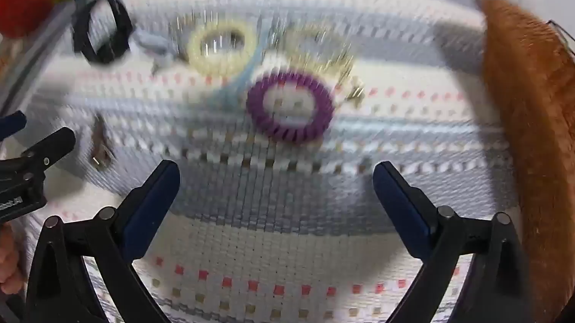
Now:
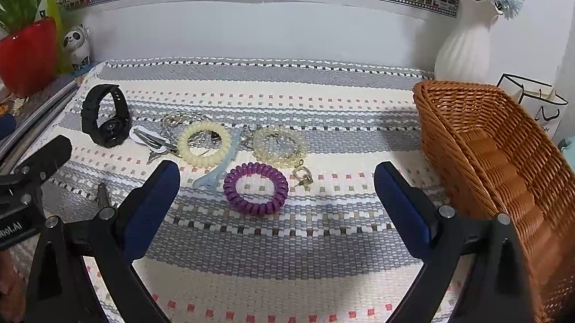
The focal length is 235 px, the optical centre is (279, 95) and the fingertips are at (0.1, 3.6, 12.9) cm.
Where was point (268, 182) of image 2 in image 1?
[306, 96]
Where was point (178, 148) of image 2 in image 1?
[188, 55]
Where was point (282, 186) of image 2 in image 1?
[323, 105]
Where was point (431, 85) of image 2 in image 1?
[504, 11]
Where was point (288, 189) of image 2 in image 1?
[332, 108]
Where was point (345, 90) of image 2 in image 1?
out of view
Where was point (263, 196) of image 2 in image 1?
[299, 116]
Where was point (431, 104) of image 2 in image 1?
[504, 30]
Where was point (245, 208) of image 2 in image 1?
[276, 133]
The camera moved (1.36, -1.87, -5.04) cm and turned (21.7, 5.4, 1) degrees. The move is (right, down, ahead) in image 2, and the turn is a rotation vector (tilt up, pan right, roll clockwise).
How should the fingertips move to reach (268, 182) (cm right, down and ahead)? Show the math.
Match in image 1: (306, 96)
Lens distortion: small
Without the rotation = (306, 96) rotated by (-21.7, -5.4, -1) degrees = (286, 189)
Disparity in x = 286 - 268 = 18 px
Pixels from centre = 286 - 279 = 7 px
Depth = (focal length × move right - pixels from centre × move ahead) / disparity = (235 × 1.36 - 7 × (-5.04)) / 18 = (319.6 - (-35.28)) / 18 = 354.88 / 18 = 19.7 cm
Right of the camera ≈ -0.9 cm
Down from the camera ≈ 7.6 cm
From the fingertips = (right, down, depth) - fingertips = (-0.9, 7.6, 19.7) - (0.1, 3.6, 12.9) = (-1.0, 4.0, 6.8) cm
Between the fingers? no
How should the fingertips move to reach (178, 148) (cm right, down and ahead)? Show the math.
Match in image 1: (188, 55)
Lens distortion: too large to triangulate
Depth by eye ≈ 20.7 cm
Right of the camera ≈ -9.7 cm
Down from the camera ≈ 5.1 cm
From the fingertips = (right, down, depth) - fingertips = (-9.7, 5.1, 20.7) - (0.1, 3.6, 12.9) = (-9.8, 1.5, 7.8) cm
Between the fingers? no
